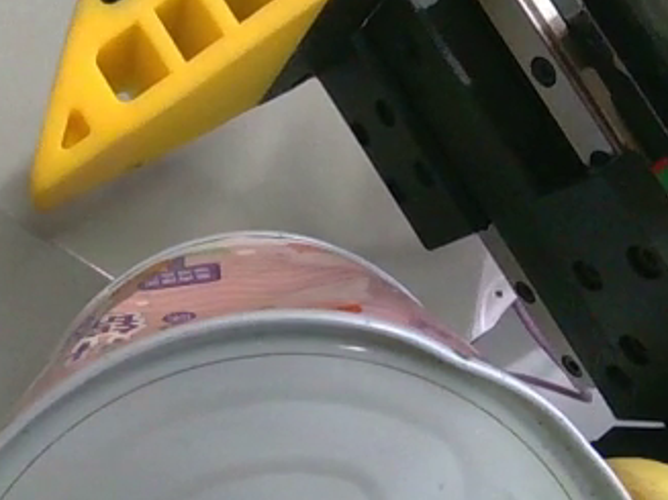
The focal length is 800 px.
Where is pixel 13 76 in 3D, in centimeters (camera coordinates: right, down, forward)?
(-8.1, -4.4, 19.3)

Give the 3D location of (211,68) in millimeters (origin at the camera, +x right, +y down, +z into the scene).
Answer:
(-21, -31, 133)

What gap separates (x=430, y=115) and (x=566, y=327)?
5.3cm

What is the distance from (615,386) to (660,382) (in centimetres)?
1.4

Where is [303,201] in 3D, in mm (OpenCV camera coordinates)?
(-9, -14, 229)

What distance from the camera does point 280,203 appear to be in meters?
0.223

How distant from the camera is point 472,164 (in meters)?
0.170

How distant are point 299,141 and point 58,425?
0.183m

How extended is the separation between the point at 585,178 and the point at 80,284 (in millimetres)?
110

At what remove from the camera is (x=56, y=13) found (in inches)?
8.47

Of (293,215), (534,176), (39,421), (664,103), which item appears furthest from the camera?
(293,215)

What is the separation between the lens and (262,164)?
0.228 metres

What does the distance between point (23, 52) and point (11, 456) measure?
158 mm

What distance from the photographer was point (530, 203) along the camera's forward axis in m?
0.160

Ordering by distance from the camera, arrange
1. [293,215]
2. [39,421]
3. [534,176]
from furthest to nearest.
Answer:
[293,215] → [534,176] → [39,421]

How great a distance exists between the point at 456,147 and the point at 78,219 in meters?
0.087

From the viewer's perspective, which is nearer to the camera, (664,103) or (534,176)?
(664,103)

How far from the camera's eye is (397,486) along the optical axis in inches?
2.84

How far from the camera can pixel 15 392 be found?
0.214 metres

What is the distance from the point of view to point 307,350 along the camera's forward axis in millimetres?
71

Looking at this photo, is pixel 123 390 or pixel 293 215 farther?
pixel 293 215

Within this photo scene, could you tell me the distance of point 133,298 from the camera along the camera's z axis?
0.331 ft

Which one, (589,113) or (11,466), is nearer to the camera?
(11,466)
